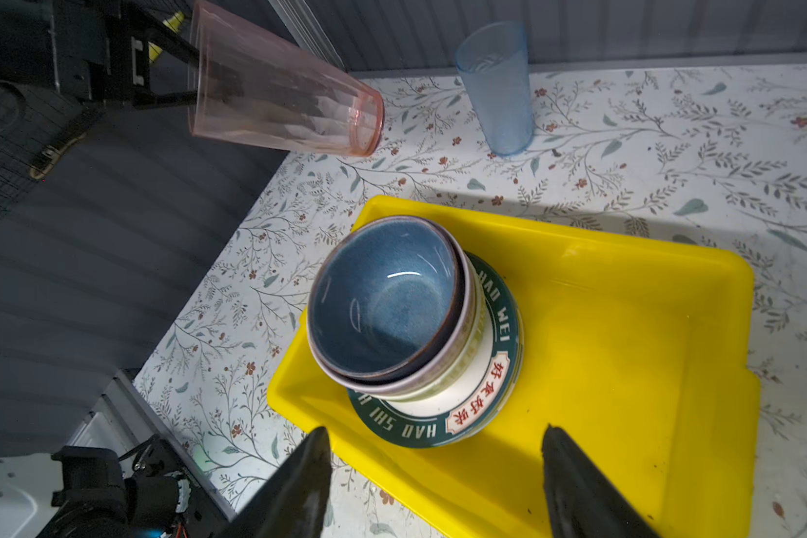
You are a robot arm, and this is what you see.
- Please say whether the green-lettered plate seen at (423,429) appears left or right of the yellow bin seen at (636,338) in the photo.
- left
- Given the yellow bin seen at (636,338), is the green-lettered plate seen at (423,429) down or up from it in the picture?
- down
